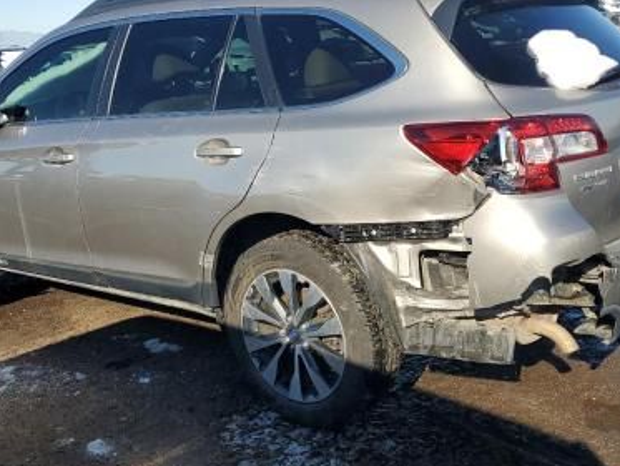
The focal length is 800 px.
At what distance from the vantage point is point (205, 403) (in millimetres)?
3920

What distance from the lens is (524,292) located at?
293 cm

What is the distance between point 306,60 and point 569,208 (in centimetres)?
127

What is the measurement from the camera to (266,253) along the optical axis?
3506 millimetres

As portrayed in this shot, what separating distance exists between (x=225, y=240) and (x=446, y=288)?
108cm

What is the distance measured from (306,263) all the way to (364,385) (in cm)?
56

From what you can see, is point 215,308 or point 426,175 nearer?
point 426,175

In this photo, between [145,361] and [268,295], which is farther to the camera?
[145,361]

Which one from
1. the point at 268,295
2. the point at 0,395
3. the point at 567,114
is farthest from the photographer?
the point at 0,395

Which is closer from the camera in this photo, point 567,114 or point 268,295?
point 567,114

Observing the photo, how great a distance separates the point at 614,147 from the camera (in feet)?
10.3

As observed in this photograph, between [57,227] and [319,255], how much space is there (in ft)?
5.94

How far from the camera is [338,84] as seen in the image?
3.34 meters

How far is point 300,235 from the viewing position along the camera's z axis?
11.2ft

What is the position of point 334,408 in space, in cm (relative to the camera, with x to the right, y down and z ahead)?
(11, 76, 346)

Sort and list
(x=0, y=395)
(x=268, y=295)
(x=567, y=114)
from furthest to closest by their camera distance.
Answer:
(x=0, y=395), (x=268, y=295), (x=567, y=114)

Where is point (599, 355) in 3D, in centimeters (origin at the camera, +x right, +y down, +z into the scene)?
(148, 63, 415)

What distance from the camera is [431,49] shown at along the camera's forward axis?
3153 millimetres

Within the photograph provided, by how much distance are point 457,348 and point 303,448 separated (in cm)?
82

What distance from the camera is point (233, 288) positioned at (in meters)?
3.68

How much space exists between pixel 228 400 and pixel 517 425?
137 cm

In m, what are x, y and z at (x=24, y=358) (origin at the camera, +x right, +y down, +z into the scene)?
(-1.68, 0.74, 4.68)

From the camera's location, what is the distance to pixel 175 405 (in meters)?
3.94
